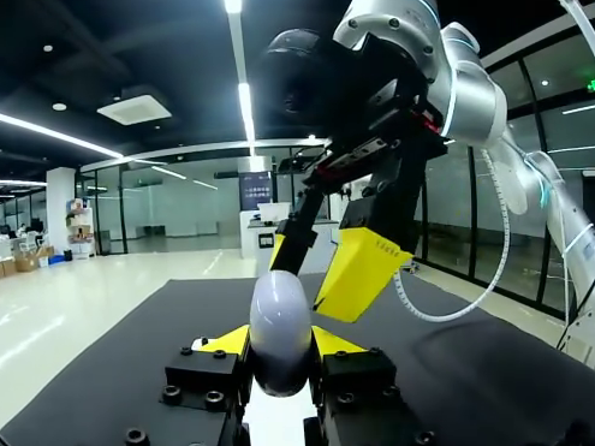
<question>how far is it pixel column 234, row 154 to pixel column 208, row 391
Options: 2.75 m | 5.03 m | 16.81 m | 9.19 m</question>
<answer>5.03 m</answer>
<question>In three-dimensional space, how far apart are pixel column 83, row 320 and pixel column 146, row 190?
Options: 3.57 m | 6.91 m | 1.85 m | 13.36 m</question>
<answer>3.57 m</answer>
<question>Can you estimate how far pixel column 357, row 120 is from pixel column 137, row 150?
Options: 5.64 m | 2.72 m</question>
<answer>5.64 m</answer>
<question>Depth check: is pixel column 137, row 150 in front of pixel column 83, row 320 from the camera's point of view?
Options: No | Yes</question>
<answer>No</answer>
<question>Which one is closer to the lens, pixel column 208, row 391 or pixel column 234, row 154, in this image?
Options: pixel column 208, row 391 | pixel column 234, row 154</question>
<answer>pixel column 208, row 391</answer>
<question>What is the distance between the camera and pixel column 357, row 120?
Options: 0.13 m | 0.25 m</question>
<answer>0.13 m</answer>
